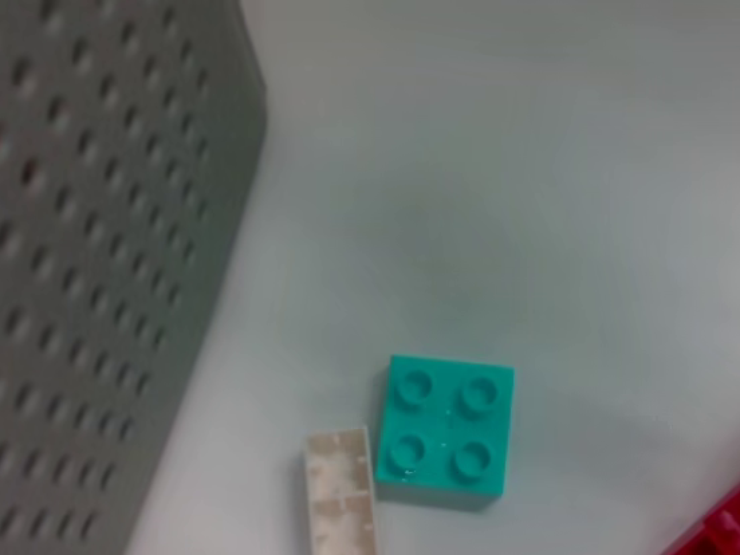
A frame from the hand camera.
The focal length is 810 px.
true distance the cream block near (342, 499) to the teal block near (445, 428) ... 3.0 cm
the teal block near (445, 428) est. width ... 3.1 cm
